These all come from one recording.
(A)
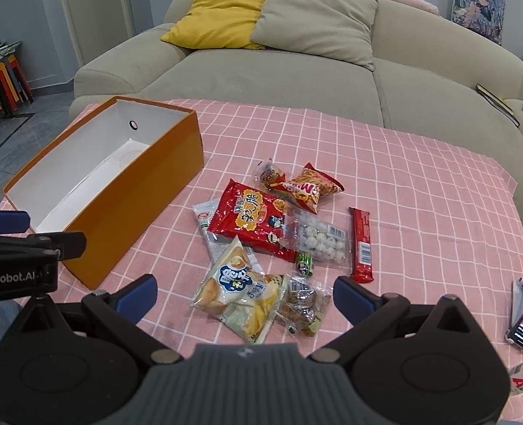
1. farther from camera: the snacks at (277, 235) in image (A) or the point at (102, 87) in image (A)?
The point at (102, 87) in image (A)
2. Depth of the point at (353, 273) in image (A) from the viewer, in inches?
Approx. 13.8 inches
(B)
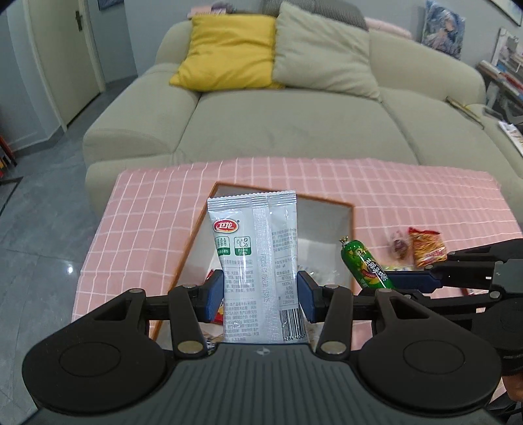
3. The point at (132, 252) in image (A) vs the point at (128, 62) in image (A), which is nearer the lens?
The point at (132, 252) in image (A)
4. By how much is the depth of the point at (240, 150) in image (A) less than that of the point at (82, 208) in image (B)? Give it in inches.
19.5 inches
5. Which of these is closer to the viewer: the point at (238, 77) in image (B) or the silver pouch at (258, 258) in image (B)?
The silver pouch at (258, 258) in image (B)
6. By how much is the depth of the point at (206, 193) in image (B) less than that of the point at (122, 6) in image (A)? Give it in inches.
58.2 inches
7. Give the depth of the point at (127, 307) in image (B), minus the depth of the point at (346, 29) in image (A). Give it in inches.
-28.6 inches
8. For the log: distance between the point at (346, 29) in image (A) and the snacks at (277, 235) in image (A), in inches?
Approx. 34.7 inches
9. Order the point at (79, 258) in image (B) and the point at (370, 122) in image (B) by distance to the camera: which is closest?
The point at (370, 122) in image (B)
